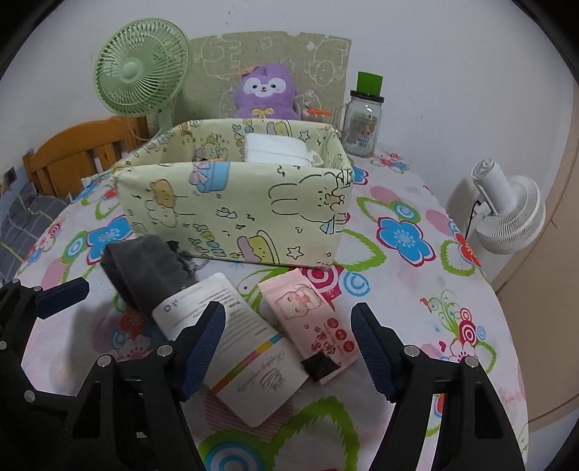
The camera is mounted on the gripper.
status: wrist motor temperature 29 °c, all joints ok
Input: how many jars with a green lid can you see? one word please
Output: one
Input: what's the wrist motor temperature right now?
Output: 29 °c
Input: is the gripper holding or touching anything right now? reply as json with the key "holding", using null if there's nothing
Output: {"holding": null}
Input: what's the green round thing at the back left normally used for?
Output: blowing air to cool people
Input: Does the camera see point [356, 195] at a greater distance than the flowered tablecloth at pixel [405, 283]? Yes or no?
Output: Yes
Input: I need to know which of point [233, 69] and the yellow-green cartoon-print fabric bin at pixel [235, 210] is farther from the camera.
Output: Point [233, 69]
